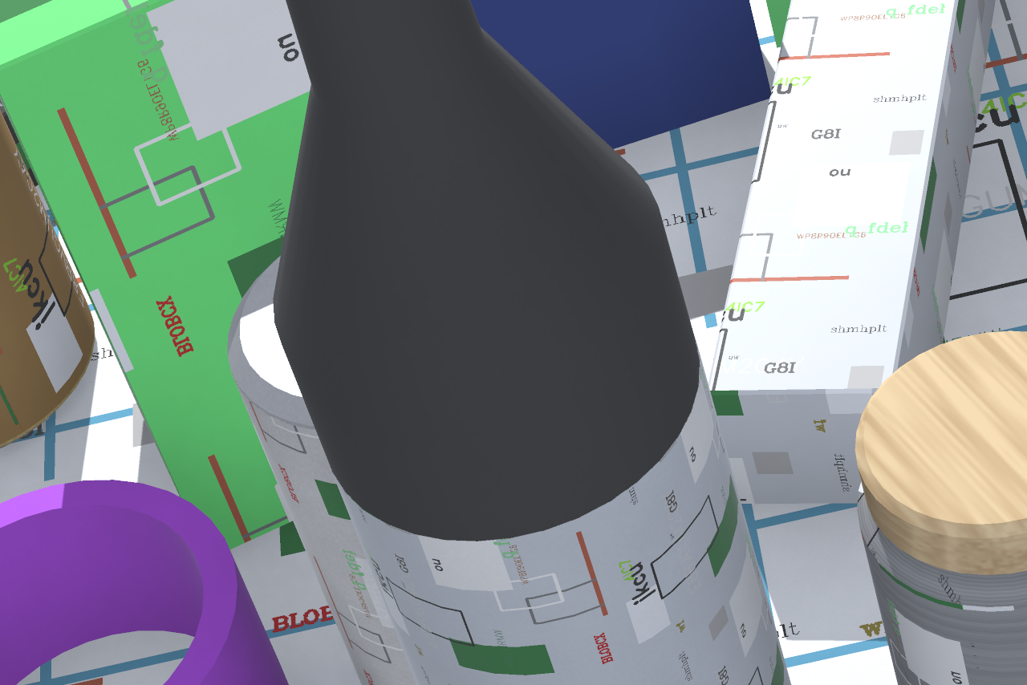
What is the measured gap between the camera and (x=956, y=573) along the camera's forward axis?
671mm

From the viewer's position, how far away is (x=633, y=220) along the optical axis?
2.040 ft

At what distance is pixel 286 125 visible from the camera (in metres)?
0.784

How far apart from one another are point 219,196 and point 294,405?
0.090m

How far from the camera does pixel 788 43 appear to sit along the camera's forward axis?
0.886 m

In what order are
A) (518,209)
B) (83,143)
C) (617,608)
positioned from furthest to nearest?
(83,143), (617,608), (518,209)

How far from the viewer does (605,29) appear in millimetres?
907

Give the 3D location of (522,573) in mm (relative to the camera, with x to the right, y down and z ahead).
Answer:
(2, 44, 641)

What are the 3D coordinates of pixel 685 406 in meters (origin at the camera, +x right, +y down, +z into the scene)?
(0.033, 0.012, 0.643)

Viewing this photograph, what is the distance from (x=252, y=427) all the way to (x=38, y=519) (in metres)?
0.058

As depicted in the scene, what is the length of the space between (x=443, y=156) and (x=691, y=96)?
0.343 metres

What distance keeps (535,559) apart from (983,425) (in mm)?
101

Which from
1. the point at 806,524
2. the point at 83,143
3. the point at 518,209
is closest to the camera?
the point at 518,209

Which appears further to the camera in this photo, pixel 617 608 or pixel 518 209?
pixel 617 608

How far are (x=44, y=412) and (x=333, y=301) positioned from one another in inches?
12.13

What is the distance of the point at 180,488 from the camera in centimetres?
84.1

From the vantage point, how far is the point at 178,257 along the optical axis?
0.796m

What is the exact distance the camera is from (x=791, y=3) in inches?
35.35

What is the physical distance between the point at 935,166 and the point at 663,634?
22.4 centimetres

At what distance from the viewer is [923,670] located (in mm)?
697

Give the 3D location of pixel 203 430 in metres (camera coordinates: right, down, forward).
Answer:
(-0.077, 0.022, 0.832)

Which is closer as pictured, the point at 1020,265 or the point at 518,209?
the point at 518,209
